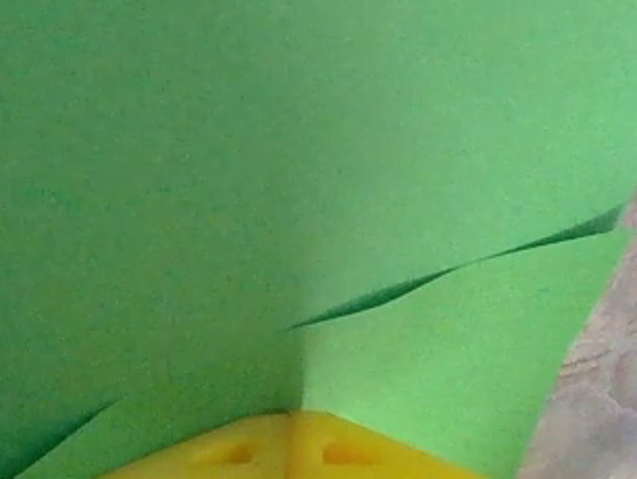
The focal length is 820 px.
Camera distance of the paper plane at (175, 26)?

56 mm

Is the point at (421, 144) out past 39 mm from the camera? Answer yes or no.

yes

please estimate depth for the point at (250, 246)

74 mm

